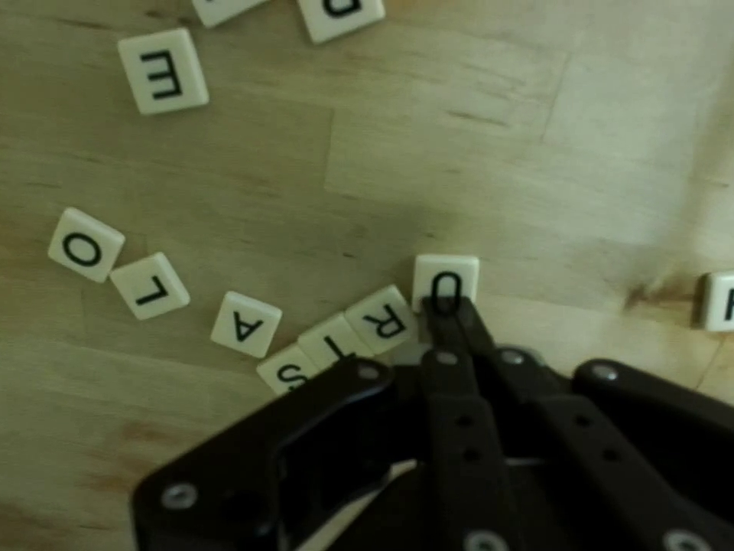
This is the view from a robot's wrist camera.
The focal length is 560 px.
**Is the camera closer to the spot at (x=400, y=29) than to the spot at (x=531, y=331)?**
yes

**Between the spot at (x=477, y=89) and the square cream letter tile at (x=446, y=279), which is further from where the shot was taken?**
the square cream letter tile at (x=446, y=279)

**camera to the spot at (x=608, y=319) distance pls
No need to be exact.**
0.18 m

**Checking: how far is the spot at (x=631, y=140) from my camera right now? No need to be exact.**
0.15 m

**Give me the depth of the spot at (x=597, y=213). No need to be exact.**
0.16 m

